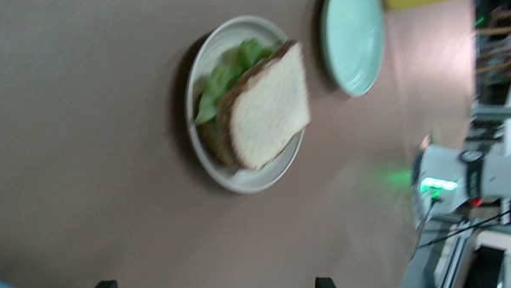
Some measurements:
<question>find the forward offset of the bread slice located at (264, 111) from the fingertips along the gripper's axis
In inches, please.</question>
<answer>7.7</answer>
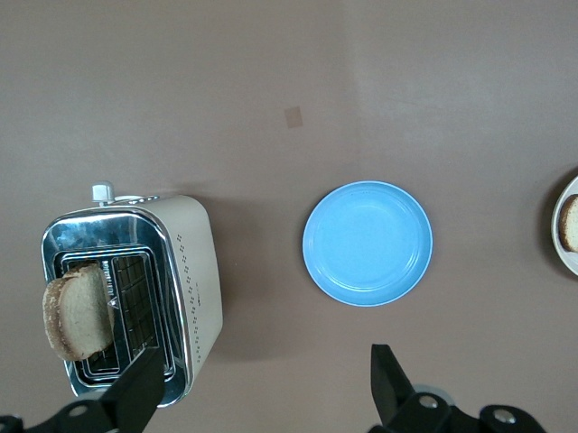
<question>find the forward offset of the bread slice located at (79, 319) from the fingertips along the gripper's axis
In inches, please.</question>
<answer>8.1</answer>
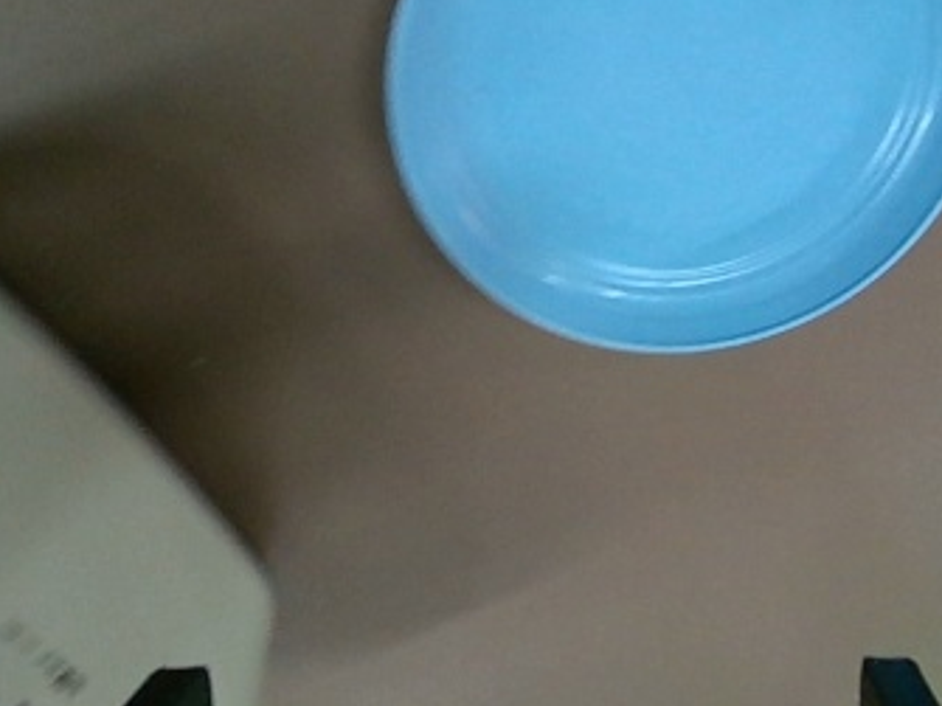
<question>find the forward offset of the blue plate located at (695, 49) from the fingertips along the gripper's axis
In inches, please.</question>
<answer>8.3</answer>
